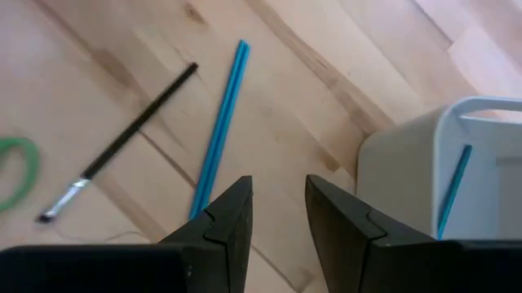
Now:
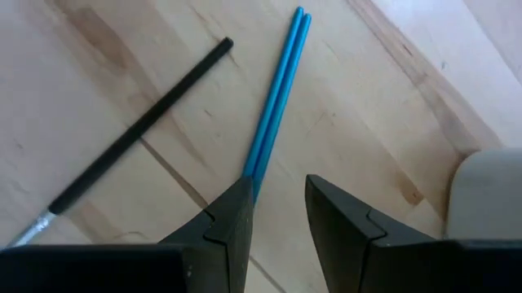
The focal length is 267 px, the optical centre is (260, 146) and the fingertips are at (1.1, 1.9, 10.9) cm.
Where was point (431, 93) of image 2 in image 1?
[341, 93]
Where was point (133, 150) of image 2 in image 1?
[134, 137]
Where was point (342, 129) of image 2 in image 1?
[277, 120]
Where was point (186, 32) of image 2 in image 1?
[167, 60]
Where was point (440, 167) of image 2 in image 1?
[350, 143]
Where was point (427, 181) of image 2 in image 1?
[342, 154]
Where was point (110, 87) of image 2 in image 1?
[119, 98]
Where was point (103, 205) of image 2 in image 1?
[119, 176]
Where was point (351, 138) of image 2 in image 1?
[284, 126]
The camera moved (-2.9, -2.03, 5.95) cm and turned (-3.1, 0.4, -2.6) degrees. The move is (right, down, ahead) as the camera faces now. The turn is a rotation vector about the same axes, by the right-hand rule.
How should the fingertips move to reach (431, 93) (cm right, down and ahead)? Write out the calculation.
In image 1: (341, 93)
Lens distortion: small
With the camera's turn undone = (341, 93) rotated by (3.1, -0.4, 2.6) degrees = (343, 82)
Disparity in x = 343 - 431 = -88 px
Pixels from centre = 343 - 260 = 83 px
Depth = (focal length * move right - pixels from centre * move ahead) / disparity = (267 * (-2.9) - 83 * 5.95) / (-88) = (-774.3 - 493.85) / (-88) = -1268.15 / (-88) = 14.4 cm
Right of the camera ~ 9.4 cm
Down from the camera ~ -2.9 cm
From the fingertips = (right, down, depth) - fingertips = (9.4, -2.9, 14.4) - (1.1, 1.9, 10.9) = (8.3, -4.8, 3.5) cm
Between the fingers? no
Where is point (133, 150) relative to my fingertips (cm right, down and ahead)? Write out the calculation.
In image 1: (134, 137)
Lens distortion: small
With the camera's turn undone = (134, 137) rotated by (3.1, -0.4, 2.6) degrees = (132, 117)
Disparity in y = 117 - 150 = -33 px
Pixels from centre = 117 - 146 = -29 px
Depth = (focal length * move down - pixels from centre * move ahead) / disparity = (267 * (-2.03) - (-29) * 5.95) / (-33) = (-542.01 - (-172.55)) / (-33) = -369.46 / (-33) = 11.2 cm
Right of the camera = (x - centre x) * depth / focal length = (133 - 260) * 11.2 / 267 = -5.3 cm
Down from the camera = (y - centre y) * depth / focal length = (150 - 146) * 11.2 / 267 = 0.2 cm
From the fingertips = (right, down, depth) - fingertips = (-5.3, 0.2, 11.2) - (1.1, 1.9, 10.9) = (-6.4, -1.7, 0.3) cm
Between the fingers? no
